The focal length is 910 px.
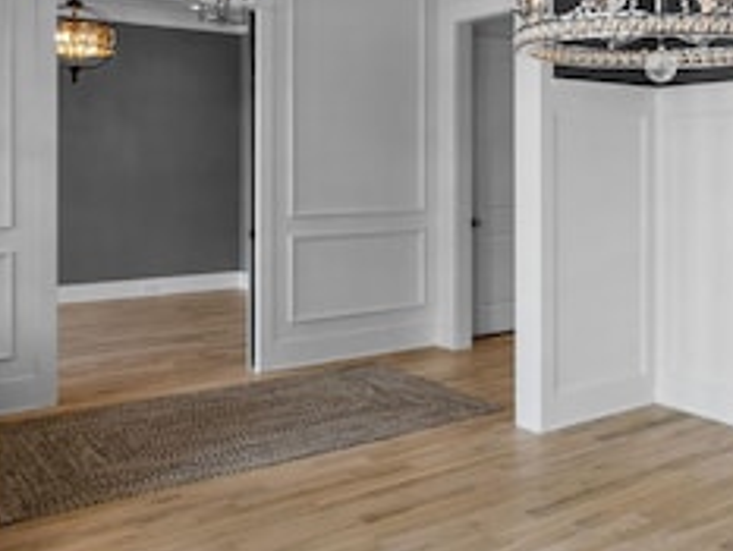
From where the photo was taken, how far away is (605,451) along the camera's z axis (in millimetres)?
4369

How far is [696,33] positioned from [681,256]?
3150 millimetres

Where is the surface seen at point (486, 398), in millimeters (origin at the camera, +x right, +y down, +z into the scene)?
(745, 719, 5529)

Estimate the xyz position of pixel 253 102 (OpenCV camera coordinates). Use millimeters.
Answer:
(-721, -1202, 6454)

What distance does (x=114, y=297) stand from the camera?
1013 centimetres

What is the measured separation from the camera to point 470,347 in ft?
23.1

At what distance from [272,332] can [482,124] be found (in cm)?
238

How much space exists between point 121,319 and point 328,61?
3.45 metres

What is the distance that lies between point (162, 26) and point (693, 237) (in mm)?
7024

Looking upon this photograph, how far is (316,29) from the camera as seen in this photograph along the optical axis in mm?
6527

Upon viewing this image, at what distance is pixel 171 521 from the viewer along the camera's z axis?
13.1 ft

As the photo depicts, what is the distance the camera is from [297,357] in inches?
262

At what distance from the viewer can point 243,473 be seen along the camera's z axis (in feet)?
14.7

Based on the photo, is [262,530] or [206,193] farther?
[206,193]

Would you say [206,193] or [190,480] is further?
[206,193]

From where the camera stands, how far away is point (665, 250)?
4976mm

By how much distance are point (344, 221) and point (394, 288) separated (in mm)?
652

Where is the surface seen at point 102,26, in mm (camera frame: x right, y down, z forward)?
(-2018, -2015, 7731)

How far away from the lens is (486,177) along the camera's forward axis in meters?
7.47

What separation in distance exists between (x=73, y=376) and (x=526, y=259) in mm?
3368
